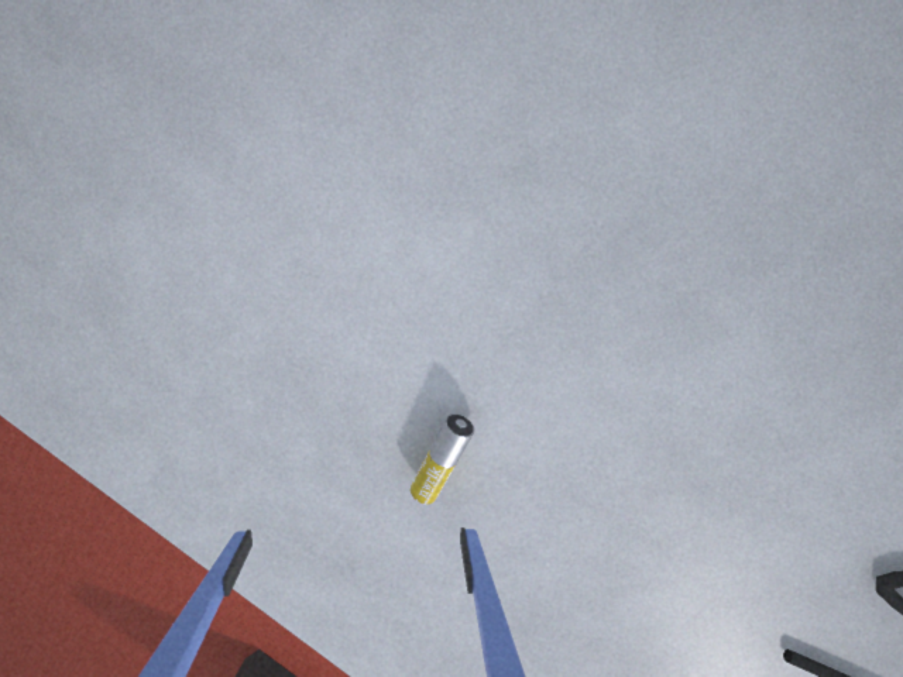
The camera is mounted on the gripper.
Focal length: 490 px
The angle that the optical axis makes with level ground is 59°.
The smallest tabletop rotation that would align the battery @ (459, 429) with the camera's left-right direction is 68°.
